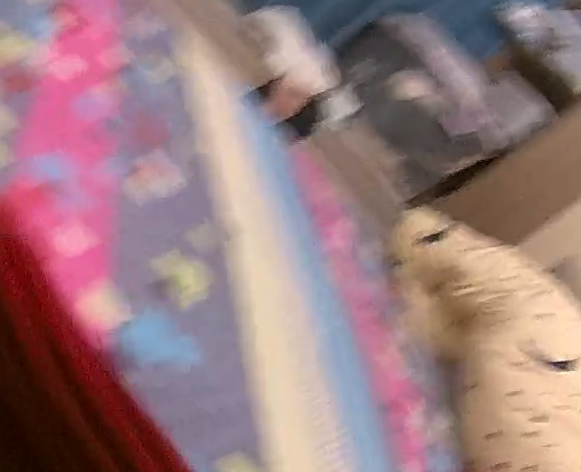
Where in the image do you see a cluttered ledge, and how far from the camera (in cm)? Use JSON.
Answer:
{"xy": [461, 102], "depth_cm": 243.3}

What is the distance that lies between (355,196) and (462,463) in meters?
1.286

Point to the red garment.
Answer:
(39,399)

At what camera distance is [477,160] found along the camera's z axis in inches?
101.51

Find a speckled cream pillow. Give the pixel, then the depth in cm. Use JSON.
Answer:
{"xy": [578, 435], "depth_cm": 130.2}

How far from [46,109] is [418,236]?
1.360 m

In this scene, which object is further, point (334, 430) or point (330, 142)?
point (330, 142)

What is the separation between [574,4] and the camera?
2.901 m

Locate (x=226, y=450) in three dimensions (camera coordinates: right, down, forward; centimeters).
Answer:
(-5.3, 18.4, 55.6)

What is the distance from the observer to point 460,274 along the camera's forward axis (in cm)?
175.7

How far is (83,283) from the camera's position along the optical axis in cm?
52.6

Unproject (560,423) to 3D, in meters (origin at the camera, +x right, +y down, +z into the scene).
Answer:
(0.596, 0.367, 1.319)

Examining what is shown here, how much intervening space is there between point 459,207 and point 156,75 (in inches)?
70.29

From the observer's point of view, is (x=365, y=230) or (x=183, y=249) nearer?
(x=183, y=249)

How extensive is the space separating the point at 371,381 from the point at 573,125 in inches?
73.75

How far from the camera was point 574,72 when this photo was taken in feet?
8.547

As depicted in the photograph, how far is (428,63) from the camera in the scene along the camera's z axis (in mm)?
2399

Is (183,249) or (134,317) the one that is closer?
(134,317)

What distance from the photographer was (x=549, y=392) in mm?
1385

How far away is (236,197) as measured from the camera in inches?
41.26
